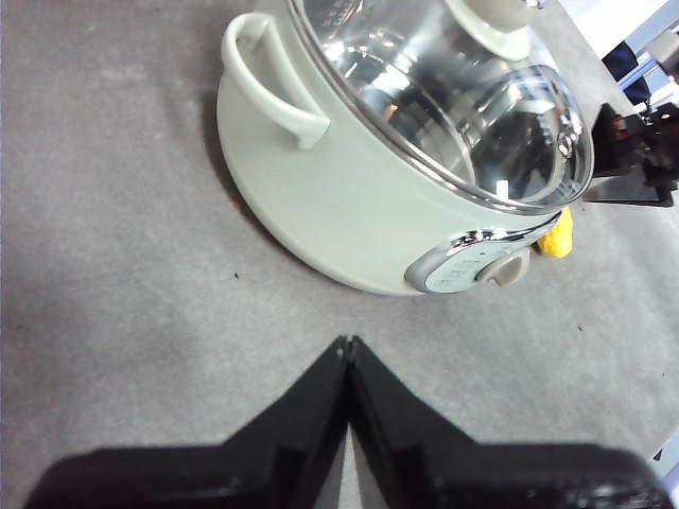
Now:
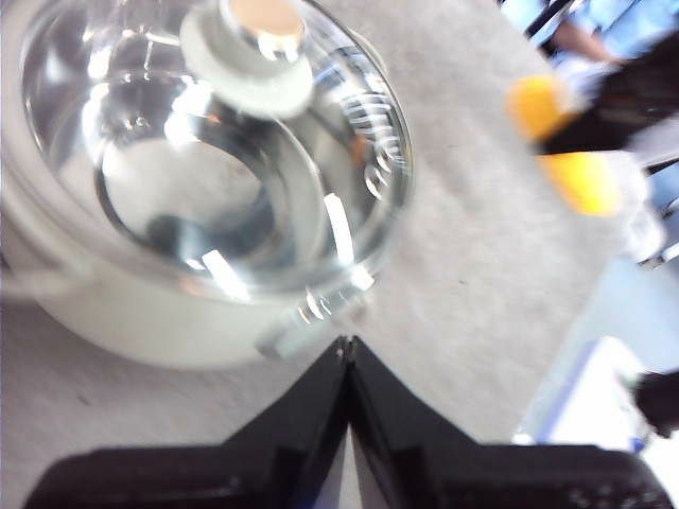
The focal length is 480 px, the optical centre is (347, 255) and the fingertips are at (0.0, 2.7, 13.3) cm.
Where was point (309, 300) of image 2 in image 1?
[479, 226]
